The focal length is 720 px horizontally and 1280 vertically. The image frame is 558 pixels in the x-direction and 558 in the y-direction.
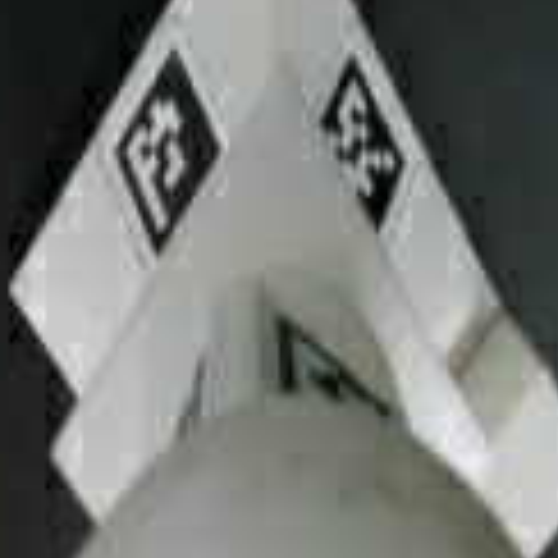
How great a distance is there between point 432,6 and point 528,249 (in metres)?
0.045

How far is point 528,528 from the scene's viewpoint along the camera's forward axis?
0.557ft

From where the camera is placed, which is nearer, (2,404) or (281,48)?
(281,48)

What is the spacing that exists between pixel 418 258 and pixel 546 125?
0.138 ft

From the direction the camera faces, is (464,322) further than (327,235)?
Yes

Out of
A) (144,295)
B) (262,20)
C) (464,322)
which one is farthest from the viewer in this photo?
(464,322)

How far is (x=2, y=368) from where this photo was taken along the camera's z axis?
0.183 metres

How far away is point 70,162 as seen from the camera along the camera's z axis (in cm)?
17.6

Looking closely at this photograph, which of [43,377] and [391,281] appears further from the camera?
[43,377]

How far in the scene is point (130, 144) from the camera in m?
0.164

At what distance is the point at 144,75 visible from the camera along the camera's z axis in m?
0.166

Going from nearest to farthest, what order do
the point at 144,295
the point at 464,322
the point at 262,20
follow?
the point at 144,295 → the point at 262,20 → the point at 464,322

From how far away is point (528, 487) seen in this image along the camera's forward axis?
0.552ft

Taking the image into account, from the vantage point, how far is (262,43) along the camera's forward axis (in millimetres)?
156

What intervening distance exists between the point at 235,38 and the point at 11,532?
98 millimetres

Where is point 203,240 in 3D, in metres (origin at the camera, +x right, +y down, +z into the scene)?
(-0.012, -0.004, 0.118)

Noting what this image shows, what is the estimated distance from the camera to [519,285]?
0.194m

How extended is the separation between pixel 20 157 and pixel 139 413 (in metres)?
0.074

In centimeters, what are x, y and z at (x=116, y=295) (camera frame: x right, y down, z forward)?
(-3.8, 0.2, 16.6)

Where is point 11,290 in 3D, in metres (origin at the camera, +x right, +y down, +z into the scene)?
(-0.064, 0.001, 0.169)

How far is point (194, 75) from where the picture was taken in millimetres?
160

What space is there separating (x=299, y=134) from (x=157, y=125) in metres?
0.055

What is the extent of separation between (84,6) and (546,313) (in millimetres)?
126
